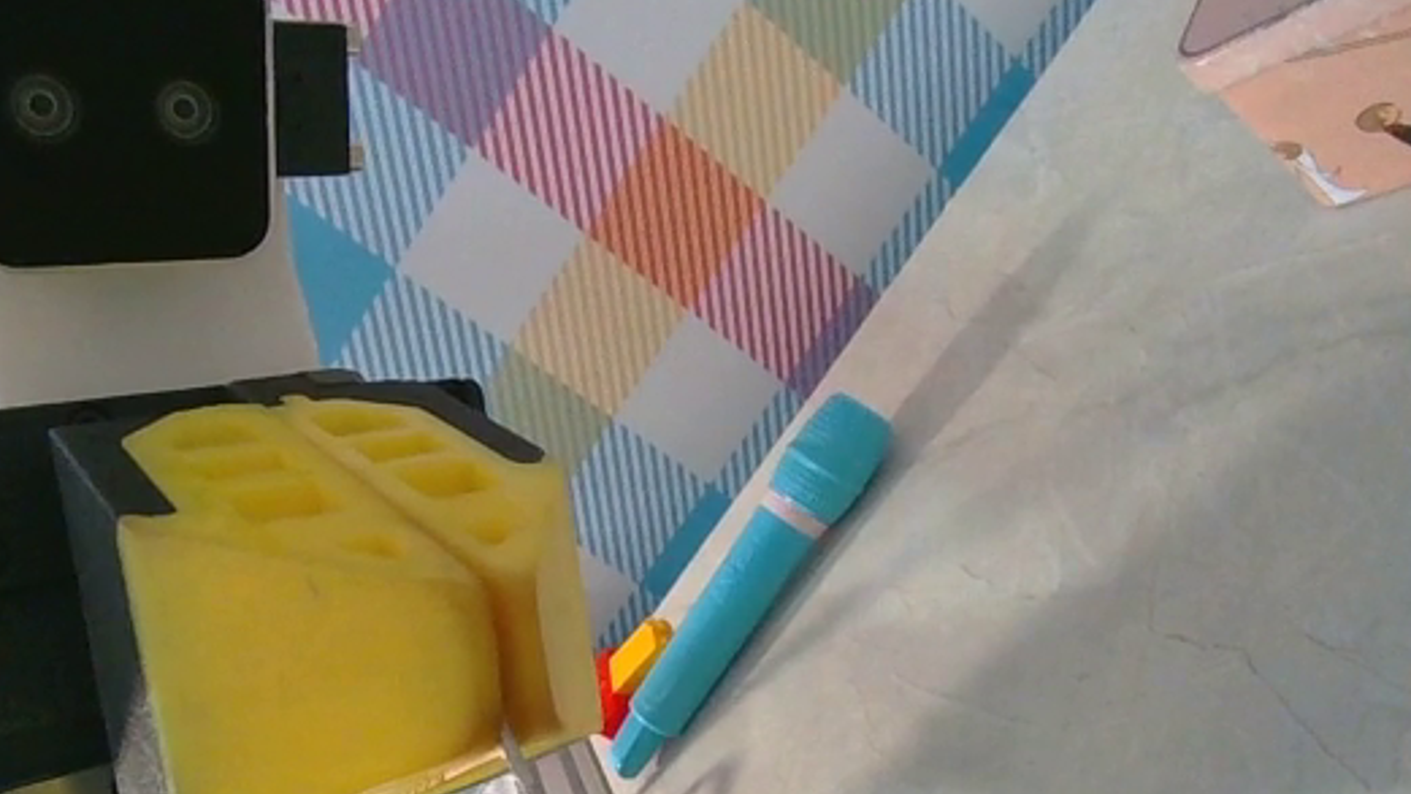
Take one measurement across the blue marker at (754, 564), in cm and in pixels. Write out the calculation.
Physical size ≈ 22.5 cm
Opposite edges: (612, 753), (869, 411)
Size in the image = √((869 - 612)² + (753 - 411)²) = 428 px
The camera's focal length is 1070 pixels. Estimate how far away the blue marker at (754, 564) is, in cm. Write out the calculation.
Depth = focal length · physical size / size in the image = 1070 · 22.5 / 428 = 56.2 cm
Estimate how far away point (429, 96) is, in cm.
64.2
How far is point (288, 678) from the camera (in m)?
0.094
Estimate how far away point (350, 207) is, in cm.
65.1
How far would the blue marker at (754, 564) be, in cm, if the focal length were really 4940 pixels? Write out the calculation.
Depth = focal length · physical size / size in the image = 4940 · 22.5 / 428 = 259.7 cm
